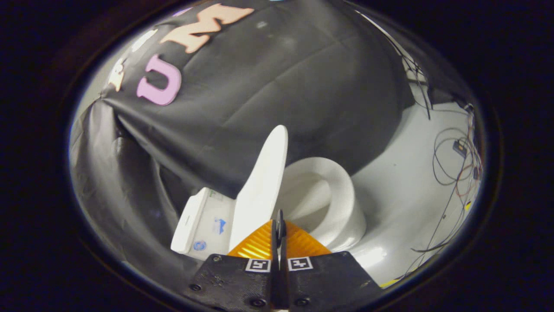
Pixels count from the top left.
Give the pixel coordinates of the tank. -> <203, 221>
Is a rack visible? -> No
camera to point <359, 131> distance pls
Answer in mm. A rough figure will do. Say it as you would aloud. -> Four hundred forty-five millimetres
